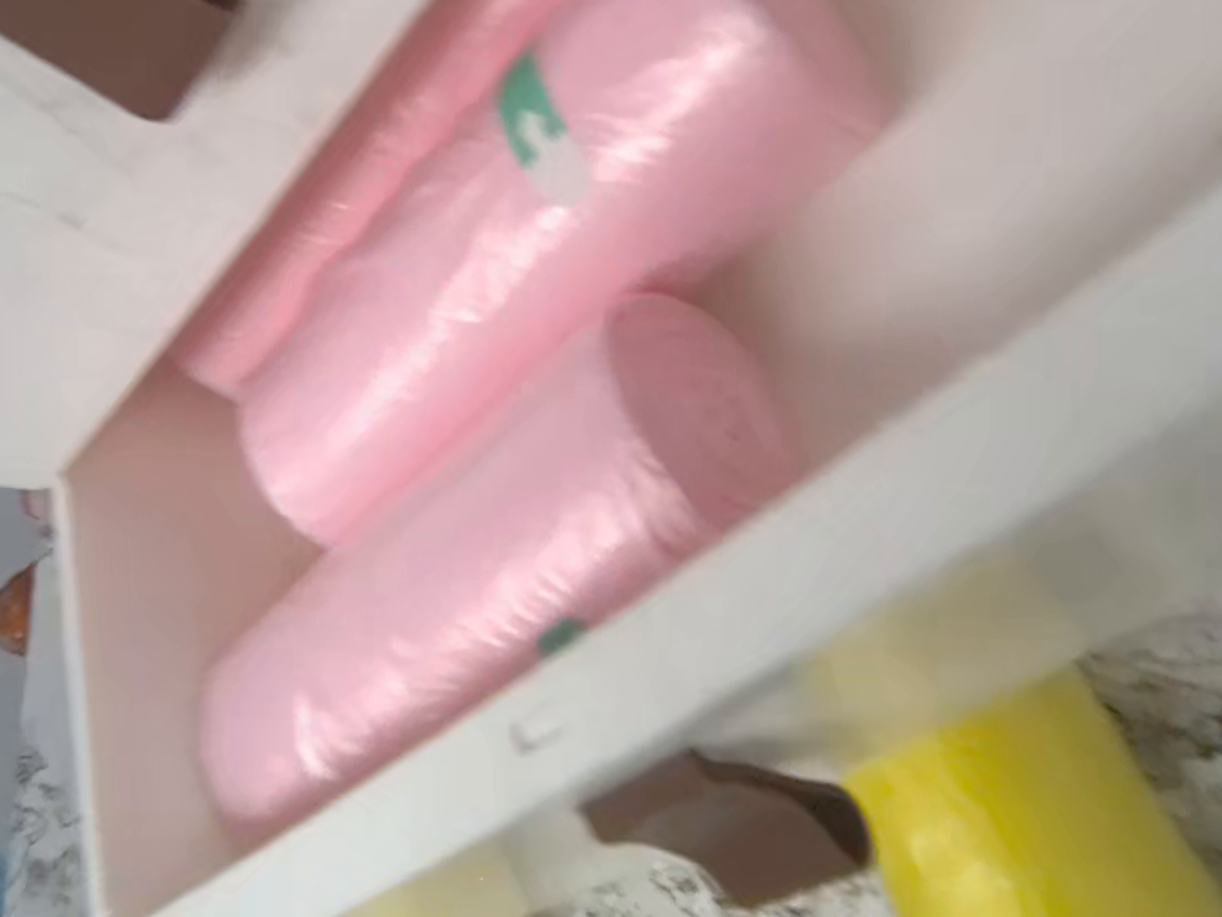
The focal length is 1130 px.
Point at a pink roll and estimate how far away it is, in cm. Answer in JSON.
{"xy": [636, 451], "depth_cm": 16.2}
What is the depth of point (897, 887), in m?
0.213
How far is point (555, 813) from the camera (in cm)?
14.7
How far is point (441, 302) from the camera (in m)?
0.196
